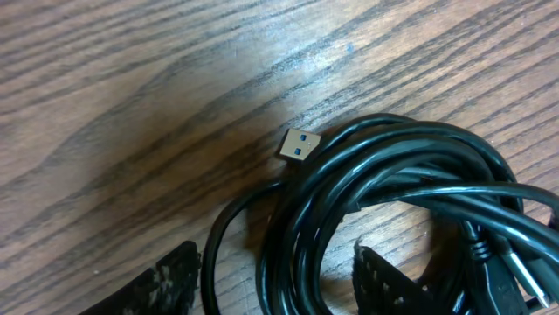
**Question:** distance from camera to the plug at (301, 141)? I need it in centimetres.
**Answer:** Approximately 11.5 cm

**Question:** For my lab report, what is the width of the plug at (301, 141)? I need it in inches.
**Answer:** Approximately 0.5 in

